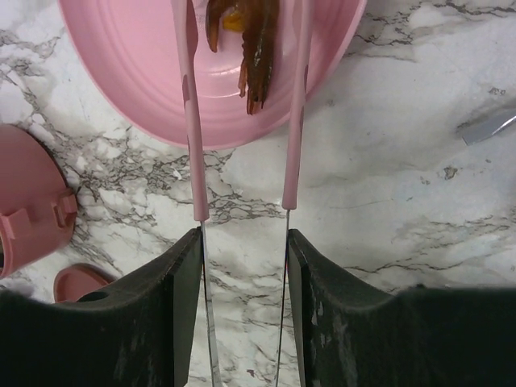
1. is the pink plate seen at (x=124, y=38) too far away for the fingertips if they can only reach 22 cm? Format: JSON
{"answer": false}
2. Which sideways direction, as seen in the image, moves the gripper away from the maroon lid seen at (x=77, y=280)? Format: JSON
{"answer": "right"}
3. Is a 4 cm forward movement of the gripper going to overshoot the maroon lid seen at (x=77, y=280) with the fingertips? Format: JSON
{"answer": false}
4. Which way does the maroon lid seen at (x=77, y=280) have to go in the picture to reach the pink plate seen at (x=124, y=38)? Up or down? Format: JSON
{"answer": "up"}
